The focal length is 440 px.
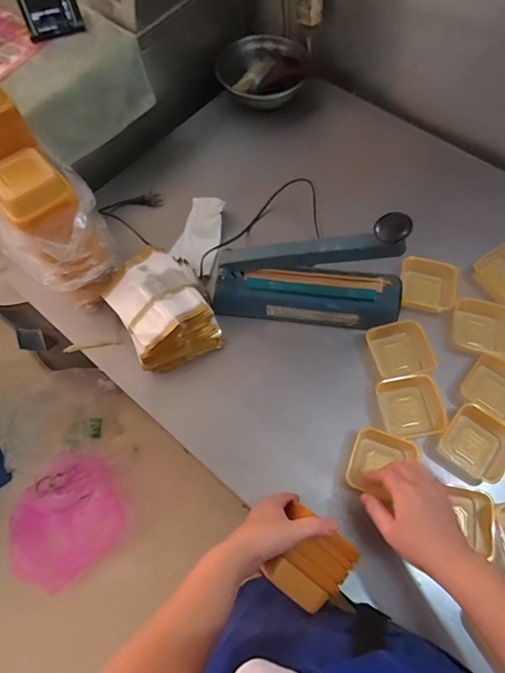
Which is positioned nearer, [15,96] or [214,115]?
[15,96]

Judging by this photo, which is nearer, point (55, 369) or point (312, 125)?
point (312, 125)

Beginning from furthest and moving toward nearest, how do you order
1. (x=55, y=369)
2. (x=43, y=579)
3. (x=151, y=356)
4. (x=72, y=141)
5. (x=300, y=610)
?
(x=55, y=369), (x=43, y=579), (x=72, y=141), (x=151, y=356), (x=300, y=610)

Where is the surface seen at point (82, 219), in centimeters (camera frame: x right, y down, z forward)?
(-22.9, -15.8, 59.2)

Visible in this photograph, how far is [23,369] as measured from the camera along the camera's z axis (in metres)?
1.603

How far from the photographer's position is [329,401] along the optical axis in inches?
27.80

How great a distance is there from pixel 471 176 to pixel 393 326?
40.1 cm

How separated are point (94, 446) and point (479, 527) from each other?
1180mm

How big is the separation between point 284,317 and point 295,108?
532mm

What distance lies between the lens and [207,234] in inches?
31.25

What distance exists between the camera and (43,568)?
1.226 m

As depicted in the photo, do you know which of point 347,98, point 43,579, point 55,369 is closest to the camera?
point 347,98

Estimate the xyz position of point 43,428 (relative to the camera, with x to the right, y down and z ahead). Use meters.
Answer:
(-0.666, 0.295, 1.402)

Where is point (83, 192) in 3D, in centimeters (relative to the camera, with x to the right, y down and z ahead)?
(-23.4, -19.9, 60.6)

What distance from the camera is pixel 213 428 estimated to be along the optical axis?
671mm

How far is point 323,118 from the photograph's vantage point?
3.168 ft

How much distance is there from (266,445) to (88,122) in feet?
2.215

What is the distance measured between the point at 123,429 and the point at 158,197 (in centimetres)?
85.3

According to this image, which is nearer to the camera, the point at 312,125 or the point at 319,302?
the point at 319,302

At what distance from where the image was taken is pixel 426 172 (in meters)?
0.921

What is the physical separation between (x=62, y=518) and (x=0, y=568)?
1.999 ft

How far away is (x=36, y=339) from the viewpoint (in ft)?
4.139

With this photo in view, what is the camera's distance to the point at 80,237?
0.594 m
